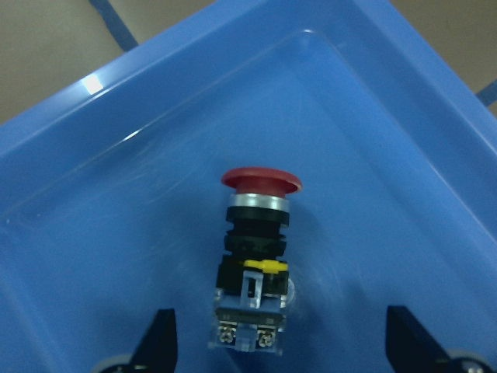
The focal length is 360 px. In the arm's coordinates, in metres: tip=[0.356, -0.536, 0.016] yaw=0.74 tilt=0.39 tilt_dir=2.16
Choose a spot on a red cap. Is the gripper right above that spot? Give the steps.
Red cap: pixel (261, 180)
Spot straight below the gripper: (278, 317)
Offset right in the picture ≈ -0.007 m
Offset up in the picture ≈ 0.059 m
Picture right, in the arm's axes = (cos(yaw), sin(yaw)) = (cos(0.74), sin(0.74)) = (0.738, 0.674)
Picture up, in the arm's axes = (-sin(yaw), cos(yaw)) = (-0.674, 0.738)
Move = offset right * picture right + offset up * picture up = -0.007 * (0.738, 0.674) + 0.059 * (-0.674, 0.738) = (-0.045, 0.039) m
Target = tip + move = (0.356, -0.536) + (-0.045, 0.039) = (0.311, -0.497) m
Distance to move = sqrt((-0.045)^2 + 0.039^2) = 0.060 m
Lined up (within 0.02 m)? 0.060 >= 0.02, so no
